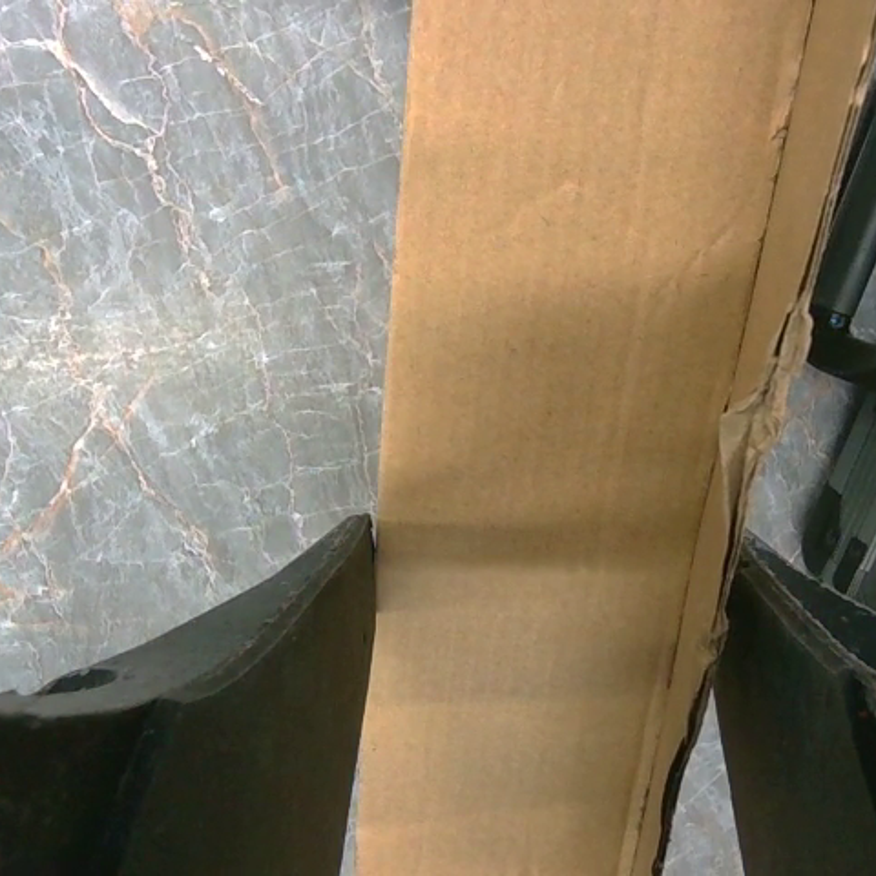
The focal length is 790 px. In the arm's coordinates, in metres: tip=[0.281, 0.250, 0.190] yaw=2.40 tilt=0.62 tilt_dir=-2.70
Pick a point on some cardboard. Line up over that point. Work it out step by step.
Cardboard: pixel (608, 223)
Where the gripper would land: (540, 529)
Offset right in the image ≈ 0.010 m
Offset up in the image ≈ 0.055 m
Image right, in the arm's axes = (cos(yaw), sin(yaw)) = (cos(2.40), sin(2.40)) = (-0.737, 0.675)
Image up, in the arm's axes = (-sin(yaw), cos(yaw)) = (-0.675, -0.737)
Move = offset right · image right + offset up · image up = 0.010 · (-0.737, 0.675) + 0.055 · (-0.675, -0.737) = (-0.044, -0.034) m
Goal = tip + move = (0.281, 0.250) + (-0.044, -0.034) = (0.237, 0.216) m
Length of the move = √((-0.044)² + (-0.034)²) = 0.056 m
Lined up before moving (within 0.02 m)? 0.056 ≥ 0.02, so no
